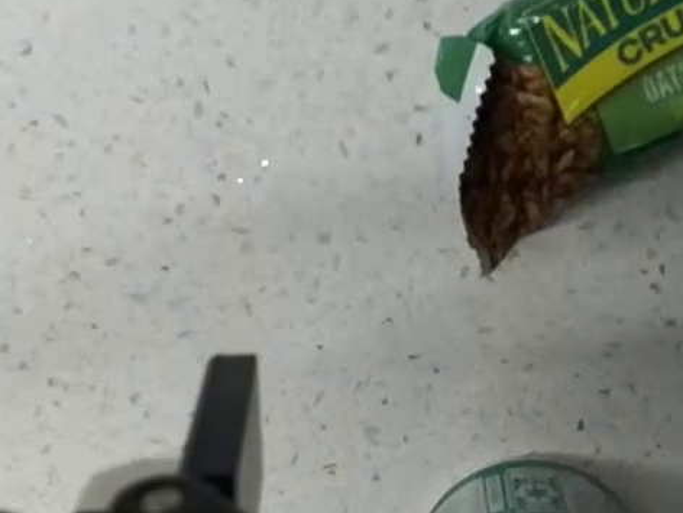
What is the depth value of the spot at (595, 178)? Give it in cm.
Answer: Maybe 24.5 centimetres.
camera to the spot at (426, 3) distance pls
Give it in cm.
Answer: Looks like 23.8 centimetres.
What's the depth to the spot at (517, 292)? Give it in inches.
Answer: About 10.0 inches from the camera.
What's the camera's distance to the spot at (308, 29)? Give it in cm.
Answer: Approximately 24.0 centimetres.
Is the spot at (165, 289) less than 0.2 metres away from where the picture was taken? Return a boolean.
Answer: false
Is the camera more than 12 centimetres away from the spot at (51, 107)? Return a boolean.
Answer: true
